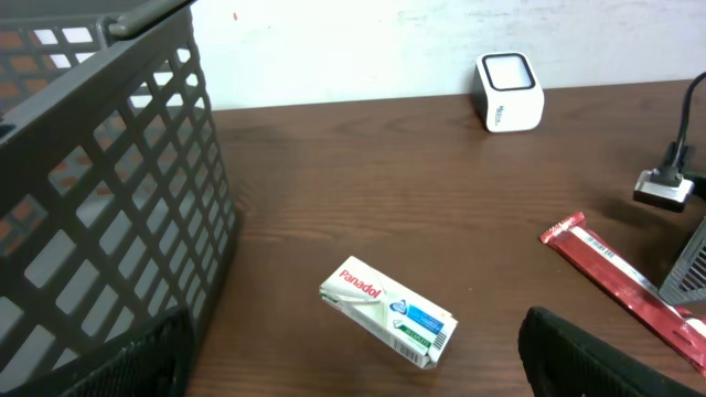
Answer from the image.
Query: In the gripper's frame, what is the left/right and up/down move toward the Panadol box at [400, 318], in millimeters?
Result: Move the gripper 40 mm to the right and 170 mm down.
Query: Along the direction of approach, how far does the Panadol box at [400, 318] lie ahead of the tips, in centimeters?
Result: Roughly 17.5 cm.
